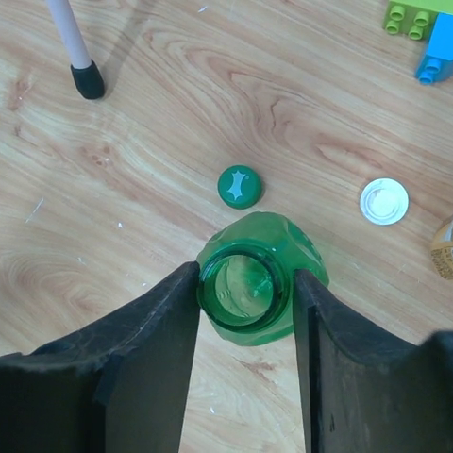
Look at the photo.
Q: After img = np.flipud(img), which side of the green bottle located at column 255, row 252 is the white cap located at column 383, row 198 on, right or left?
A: right
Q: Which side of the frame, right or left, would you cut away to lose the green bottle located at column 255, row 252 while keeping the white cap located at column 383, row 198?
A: left
